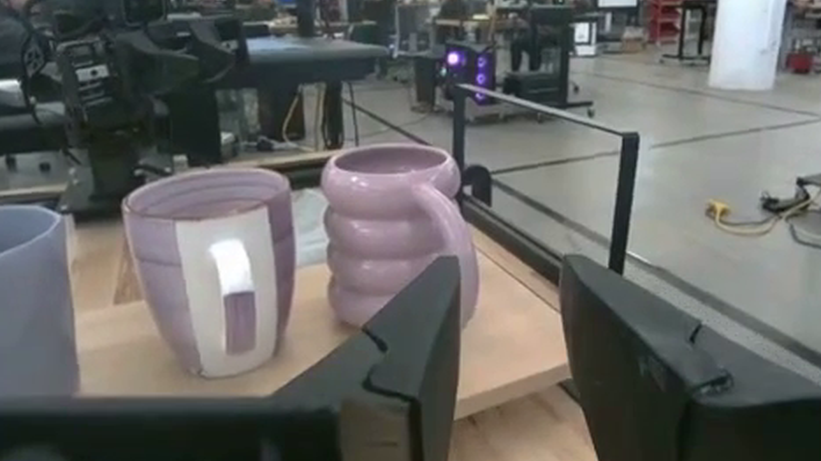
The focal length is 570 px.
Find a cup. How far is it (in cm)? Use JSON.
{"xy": [210, 219], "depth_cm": 27.8}
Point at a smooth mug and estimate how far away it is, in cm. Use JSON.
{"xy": [396, 226], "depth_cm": 33.2}
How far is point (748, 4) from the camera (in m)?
4.809
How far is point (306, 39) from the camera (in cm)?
138.0
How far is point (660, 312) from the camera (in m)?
0.079
